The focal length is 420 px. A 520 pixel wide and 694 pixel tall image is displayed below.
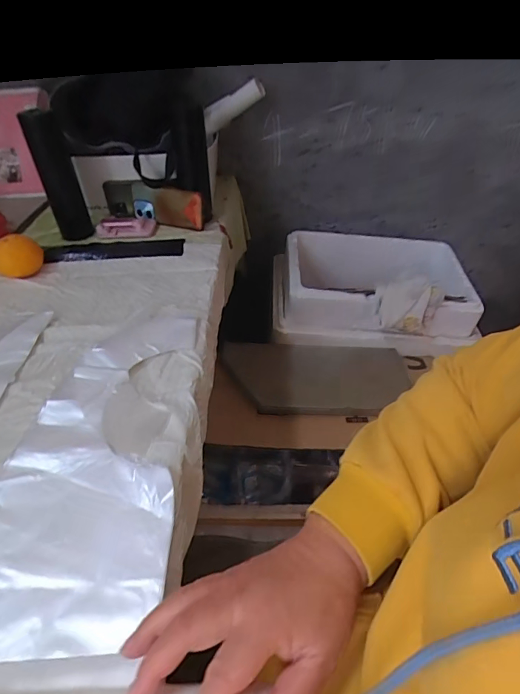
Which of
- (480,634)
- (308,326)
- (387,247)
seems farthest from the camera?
(387,247)

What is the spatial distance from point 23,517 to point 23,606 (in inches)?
3.16

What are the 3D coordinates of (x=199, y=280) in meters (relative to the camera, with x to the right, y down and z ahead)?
(-0.097, -0.107, 0.685)

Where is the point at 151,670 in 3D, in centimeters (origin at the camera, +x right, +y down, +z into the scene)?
(-6.8, 20.2, 26.5)

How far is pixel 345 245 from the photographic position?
1.056 metres

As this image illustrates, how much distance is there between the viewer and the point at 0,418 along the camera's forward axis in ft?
1.622

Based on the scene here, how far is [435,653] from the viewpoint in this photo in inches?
7.79

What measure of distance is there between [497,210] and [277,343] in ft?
2.083

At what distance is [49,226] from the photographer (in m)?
0.804

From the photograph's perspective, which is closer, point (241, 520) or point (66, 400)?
point (66, 400)

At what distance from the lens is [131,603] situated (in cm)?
34.0

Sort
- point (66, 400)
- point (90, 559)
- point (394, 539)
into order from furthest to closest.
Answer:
point (66, 400), point (90, 559), point (394, 539)

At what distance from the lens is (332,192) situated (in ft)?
3.201

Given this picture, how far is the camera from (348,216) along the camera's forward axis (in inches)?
43.10

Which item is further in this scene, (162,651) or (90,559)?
(90,559)

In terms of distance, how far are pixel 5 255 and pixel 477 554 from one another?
73.6 cm

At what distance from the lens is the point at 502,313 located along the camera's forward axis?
1.255 m

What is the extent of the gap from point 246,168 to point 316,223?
0.231m

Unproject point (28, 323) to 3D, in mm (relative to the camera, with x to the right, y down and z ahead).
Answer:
(-334, -35, 613)

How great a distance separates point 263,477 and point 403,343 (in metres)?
0.417

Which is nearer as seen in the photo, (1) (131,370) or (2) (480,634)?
(2) (480,634)

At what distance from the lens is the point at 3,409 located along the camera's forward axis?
504 millimetres

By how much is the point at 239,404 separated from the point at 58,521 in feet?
1.403
